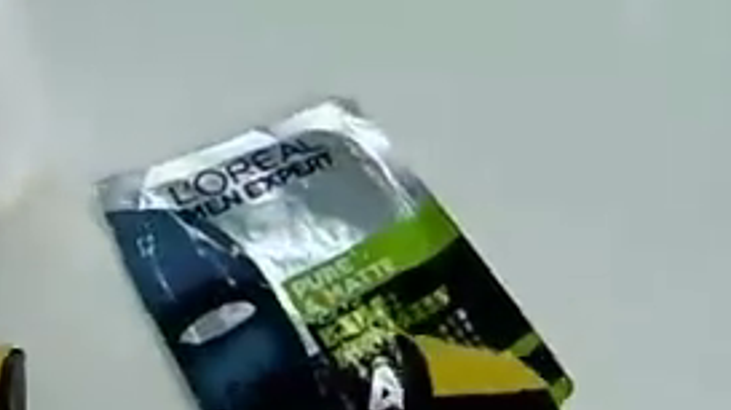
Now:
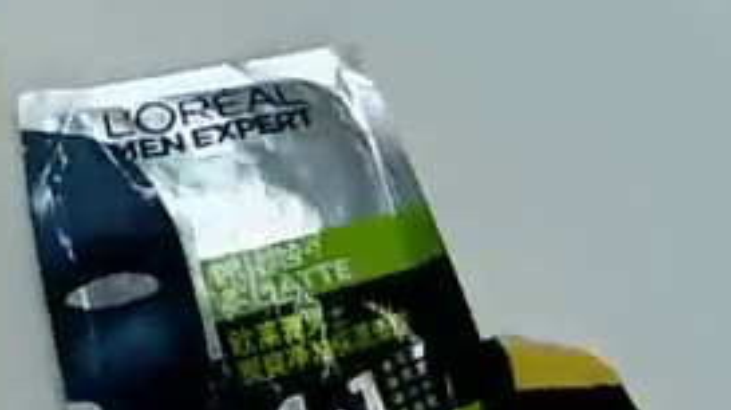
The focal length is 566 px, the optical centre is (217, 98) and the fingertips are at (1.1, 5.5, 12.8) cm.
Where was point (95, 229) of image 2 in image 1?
[189, 278]
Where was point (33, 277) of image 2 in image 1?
[149, 326]
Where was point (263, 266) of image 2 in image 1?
[329, 276]
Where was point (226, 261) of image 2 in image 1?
[300, 278]
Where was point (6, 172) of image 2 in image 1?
[101, 247]
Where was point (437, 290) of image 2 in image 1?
[464, 264]
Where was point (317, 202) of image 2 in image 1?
[354, 220]
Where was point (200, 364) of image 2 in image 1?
[302, 361]
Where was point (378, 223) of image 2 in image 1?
[404, 225]
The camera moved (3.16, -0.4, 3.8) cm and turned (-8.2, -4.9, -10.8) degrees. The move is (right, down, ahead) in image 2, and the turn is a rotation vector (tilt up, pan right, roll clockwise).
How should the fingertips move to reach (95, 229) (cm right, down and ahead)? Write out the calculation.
Match in image 1: (189, 278)
Lens distortion: small
Corrected for the turn = (189, 278) rotated by (8.2, 4.9, 10.8) degrees = (213, 189)
Disparity in x = 213 − 95 = 118 px
Pixels from centre = 213 − 217 = -4 px
Depth = (focal length × move right − pixels from centre × move ahead) / disparity = (566 × 3.16 − (-4) × 3.8) / 118 = (1788.56 − (-15.2)) / 118 = 1803.76 / 118 = 15.3 cm
Right of the camera ≈ -3.4 cm
Down from the camera ≈ 3.7 cm
From the fingertips = (right, down, depth) − fingertips = (-3.4, 3.7, 15.3) − (1.1, 5.5, 12.8) = (-4.5, -1.8, 2.5) cm
Would closing now pinch that exact spot? no
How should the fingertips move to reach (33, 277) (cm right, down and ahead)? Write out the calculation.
Match in image 1: (149, 326)
Lens distortion: noticeable, but triangulation still works here
Corrected for the turn = (149, 326) rotated by (8.2, 4.9, 10.8) degrees = (168, 224)
Disparity in x = 168 − 33 = 135 px
Pixels from centre = 168 − 217 = -49 px
Depth = (focal length × move right − pixels from centre × move ahead) / disparity = (566 × 3.16 − (-49) × 3.8) / 135 = (1788.56 − (-186.2)) / 135 = 1974.76 / 135 = 14.6 cm
Right of the camera ≈ -5.2 cm
Down from the camera ≈ 5.0 cm
From the fingertips = (right, down, depth) − fingertips = (-5.2, 5.0, 14.6) − (1.1, 5.5, 12.8) = (-6.3, -0.5, 1.8) cm
Would closing now pinch that exact spot? no
